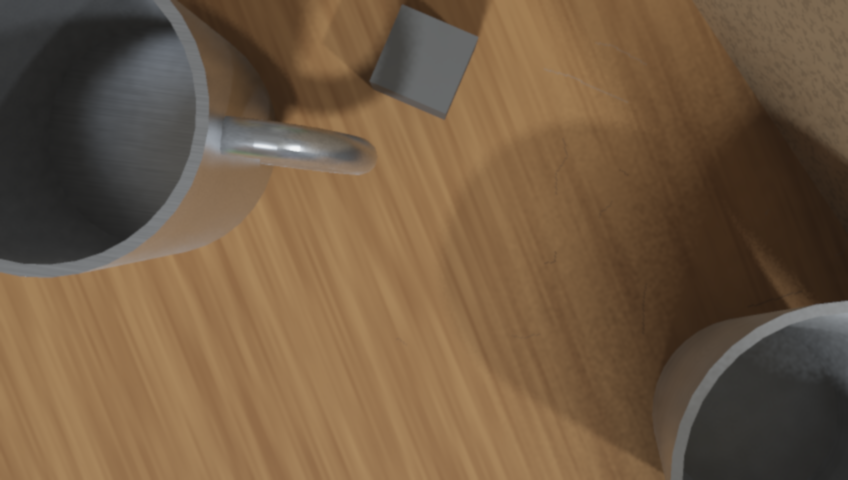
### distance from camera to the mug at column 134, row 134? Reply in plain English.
The mug at column 134, row 134 sits about 35.8cm away.

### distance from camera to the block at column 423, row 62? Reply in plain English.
The block at column 423, row 62 sits about 33.5cm away.

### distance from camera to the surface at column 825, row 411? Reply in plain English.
The surface at column 825, row 411 sits about 36.0cm away.

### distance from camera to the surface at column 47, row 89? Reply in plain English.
The surface at column 47, row 89 sits about 34.8cm away.

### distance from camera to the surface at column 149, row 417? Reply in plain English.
The surface at column 149, row 417 sits about 36.5cm away.

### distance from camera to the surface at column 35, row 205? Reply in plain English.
The surface at column 35, row 205 sits about 32.4cm away.

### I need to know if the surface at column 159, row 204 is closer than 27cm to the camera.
no

